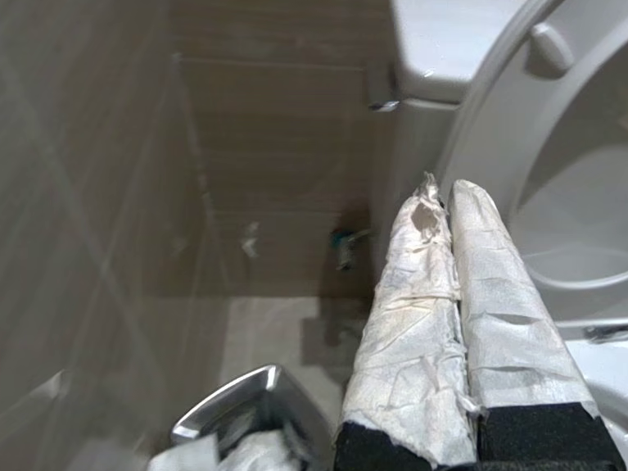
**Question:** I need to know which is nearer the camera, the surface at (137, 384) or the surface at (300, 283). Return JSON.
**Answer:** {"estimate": "surface at (137, 384)"}

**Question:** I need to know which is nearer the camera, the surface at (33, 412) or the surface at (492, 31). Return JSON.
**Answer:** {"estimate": "surface at (33, 412)"}

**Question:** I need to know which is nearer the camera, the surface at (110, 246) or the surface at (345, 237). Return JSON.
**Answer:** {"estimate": "surface at (110, 246)"}

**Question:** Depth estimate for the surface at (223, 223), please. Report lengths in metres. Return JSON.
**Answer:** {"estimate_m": 1.059}

